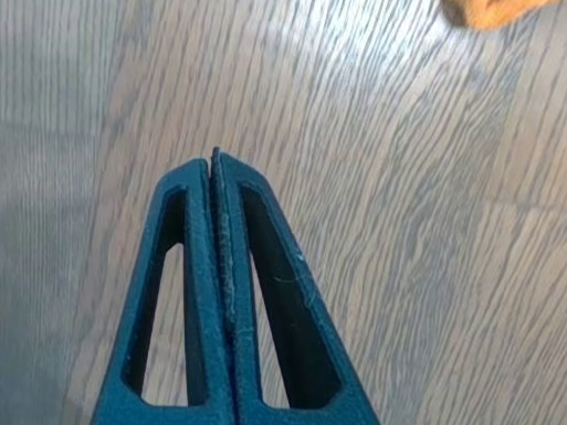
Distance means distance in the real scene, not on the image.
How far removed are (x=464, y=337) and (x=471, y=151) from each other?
0.13 meters

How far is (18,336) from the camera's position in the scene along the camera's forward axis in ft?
1.57

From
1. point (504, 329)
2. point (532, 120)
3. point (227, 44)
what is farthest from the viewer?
point (504, 329)

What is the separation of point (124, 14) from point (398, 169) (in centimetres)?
20.2

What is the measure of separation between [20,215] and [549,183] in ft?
1.15

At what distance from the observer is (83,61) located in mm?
433

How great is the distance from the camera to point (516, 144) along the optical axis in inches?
19.31

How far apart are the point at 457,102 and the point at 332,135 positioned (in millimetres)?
81

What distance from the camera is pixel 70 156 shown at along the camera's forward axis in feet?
1.47

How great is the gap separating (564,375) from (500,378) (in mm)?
45

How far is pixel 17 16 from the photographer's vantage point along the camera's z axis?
42.0cm

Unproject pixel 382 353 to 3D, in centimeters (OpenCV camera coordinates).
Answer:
(6.6, 9.9, 52.1)

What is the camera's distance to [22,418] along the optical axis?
0.50 meters

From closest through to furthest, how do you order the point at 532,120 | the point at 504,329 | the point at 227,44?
the point at 227,44 → the point at 532,120 → the point at 504,329

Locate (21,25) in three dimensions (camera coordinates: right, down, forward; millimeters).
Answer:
(-163, -117, 422)

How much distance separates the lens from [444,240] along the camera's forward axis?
1.649ft

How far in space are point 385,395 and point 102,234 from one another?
0.767 ft

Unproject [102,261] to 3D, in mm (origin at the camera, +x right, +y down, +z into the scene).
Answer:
(-124, 32, 471)

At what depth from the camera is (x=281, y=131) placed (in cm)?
46.3

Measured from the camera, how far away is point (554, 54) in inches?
18.81

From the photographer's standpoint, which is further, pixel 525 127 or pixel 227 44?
pixel 525 127

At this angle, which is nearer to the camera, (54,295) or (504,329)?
(54,295)

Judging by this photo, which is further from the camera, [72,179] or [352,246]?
[352,246]
